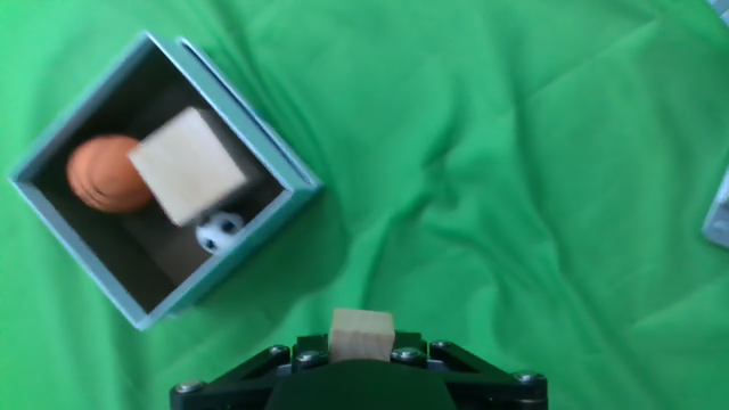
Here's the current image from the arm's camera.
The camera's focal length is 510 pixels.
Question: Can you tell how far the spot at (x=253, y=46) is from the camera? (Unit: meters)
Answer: The depth is 0.402 m.

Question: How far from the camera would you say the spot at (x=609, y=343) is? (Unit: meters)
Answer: Its depth is about 0.377 m.

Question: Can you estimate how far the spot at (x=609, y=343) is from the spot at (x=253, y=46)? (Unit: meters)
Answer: About 0.348 m apart.

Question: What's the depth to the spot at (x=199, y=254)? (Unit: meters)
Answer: The depth is 0.416 m.

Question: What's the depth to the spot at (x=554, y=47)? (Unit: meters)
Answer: The camera is 0.370 m from the spot at (x=554, y=47).

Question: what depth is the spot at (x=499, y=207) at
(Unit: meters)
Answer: Maybe 0.381 m.

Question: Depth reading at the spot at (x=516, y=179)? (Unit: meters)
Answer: It's about 0.378 m away.

